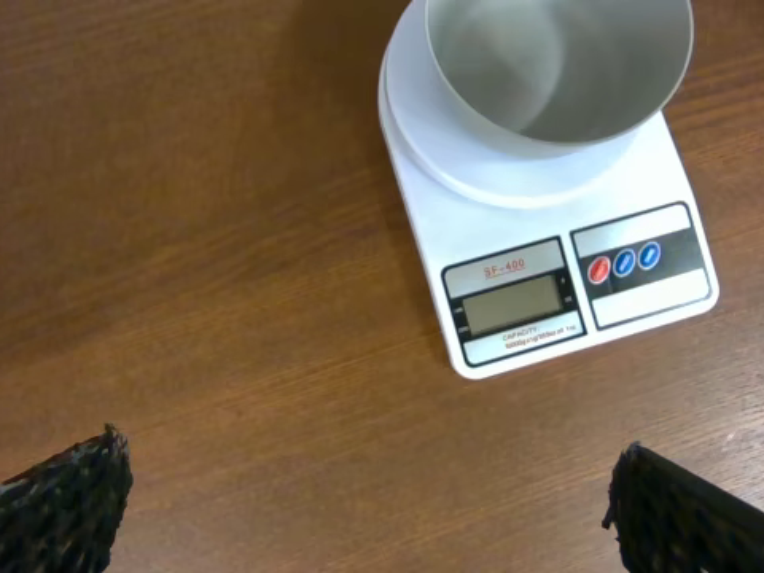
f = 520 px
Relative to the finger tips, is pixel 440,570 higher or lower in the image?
lower
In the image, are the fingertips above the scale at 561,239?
no
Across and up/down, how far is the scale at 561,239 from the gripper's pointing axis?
9.9 centimeters right, then 2.7 centimeters down
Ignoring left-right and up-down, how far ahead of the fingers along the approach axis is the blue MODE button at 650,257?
approximately 18.9 centimeters
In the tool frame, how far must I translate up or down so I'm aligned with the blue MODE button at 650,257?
3.6 centimeters down
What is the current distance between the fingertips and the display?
approximately 20.1 centimeters
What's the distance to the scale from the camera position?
approximately 28.0 centimeters
